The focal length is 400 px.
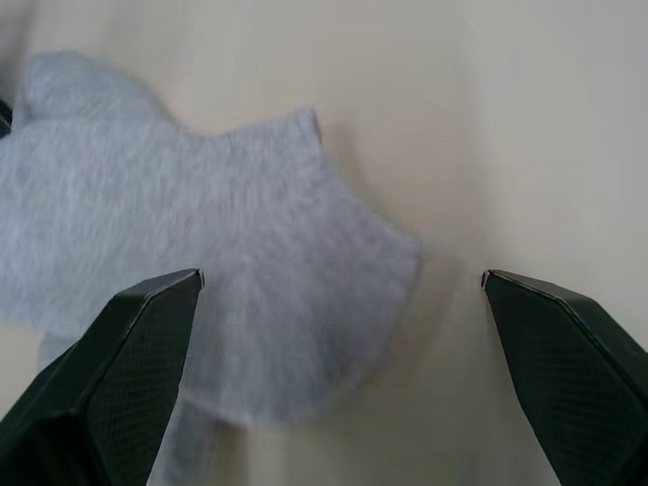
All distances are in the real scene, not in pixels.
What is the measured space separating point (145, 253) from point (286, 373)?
59 mm

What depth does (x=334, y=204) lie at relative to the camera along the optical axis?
0.106 m

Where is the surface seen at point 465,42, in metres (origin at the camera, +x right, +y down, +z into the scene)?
(0.043, -0.061, 0.122)

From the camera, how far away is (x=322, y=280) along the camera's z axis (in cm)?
10.0

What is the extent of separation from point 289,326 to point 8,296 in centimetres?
9.6

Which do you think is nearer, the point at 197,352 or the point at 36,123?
the point at 197,352

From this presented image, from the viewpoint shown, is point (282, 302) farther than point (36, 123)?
No

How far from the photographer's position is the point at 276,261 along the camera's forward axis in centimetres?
10.5

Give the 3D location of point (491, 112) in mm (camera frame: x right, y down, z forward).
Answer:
(48, -36, 113)

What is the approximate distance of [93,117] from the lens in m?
0.144

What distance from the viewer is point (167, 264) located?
0.117 metres

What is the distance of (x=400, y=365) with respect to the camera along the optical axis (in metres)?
0.094

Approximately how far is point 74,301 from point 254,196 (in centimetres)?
6.5

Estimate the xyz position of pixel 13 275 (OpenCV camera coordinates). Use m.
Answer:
(-0.100, 0.012, 0.126)

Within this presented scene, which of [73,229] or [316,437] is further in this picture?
[73,229]

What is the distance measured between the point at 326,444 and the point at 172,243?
7.1 cm

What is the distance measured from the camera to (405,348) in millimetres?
95

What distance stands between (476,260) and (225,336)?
2.64 inches

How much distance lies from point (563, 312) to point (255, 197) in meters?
0.080

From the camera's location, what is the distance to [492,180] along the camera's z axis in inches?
4.23

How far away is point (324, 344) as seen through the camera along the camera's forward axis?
0.096 metres
